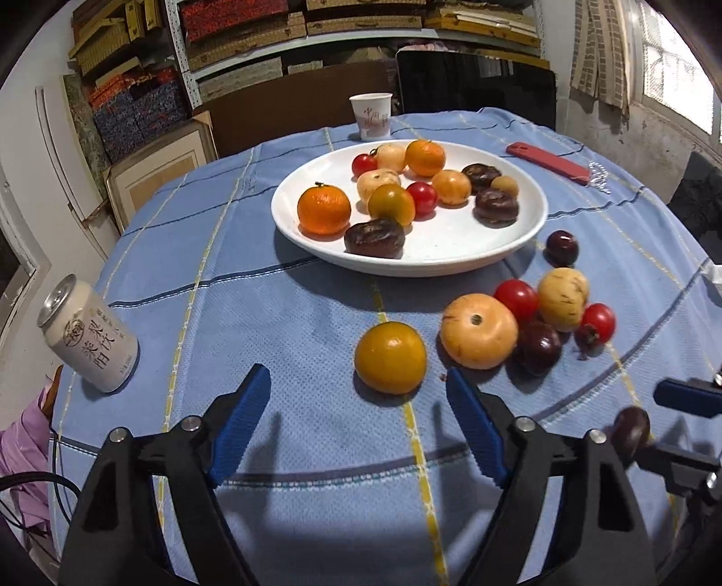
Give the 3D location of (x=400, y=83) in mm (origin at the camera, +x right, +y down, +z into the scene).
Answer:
(187, -928, 932)

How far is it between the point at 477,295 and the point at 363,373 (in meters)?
0.076

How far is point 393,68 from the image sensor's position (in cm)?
93.3

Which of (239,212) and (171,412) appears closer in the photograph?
(171,412)

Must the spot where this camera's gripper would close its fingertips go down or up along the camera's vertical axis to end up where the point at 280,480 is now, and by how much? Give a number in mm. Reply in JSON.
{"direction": "down", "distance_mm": 60}

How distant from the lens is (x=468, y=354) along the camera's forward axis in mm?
130

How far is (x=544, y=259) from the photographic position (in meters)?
0.193

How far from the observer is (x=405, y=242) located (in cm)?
21.2

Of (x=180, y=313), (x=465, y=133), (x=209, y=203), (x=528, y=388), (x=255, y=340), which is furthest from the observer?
(x=465, y=133)

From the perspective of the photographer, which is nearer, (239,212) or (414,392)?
(414,392)

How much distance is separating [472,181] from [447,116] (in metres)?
0.407

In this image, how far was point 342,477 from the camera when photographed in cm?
11.6

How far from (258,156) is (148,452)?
1.725 ft

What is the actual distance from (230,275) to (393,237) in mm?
146

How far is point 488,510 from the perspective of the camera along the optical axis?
9.2 centimetres

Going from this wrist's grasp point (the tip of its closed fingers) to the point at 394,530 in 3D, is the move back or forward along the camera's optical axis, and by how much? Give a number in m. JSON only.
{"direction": "back", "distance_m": 0.036}

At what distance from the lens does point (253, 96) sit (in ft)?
2.985

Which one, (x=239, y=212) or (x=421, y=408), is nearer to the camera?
(x=421, y=408)

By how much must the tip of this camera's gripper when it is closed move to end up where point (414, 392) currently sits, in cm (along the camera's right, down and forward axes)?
(3.1, 1.7, 1.1)

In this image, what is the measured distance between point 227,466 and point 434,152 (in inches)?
12.30

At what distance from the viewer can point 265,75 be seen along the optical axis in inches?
34.95

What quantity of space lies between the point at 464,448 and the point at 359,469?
0.174 feet

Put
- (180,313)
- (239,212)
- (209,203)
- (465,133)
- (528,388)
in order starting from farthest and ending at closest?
(465,133) → (209,203) → (239,212) → (180,313) → (528,388)

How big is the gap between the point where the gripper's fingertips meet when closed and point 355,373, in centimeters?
2.6

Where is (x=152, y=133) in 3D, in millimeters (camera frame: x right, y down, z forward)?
(-1012, -810, 908)

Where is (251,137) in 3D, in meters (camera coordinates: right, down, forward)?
(-0.465, -0.707, 1.015)

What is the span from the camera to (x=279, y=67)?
88.1cm
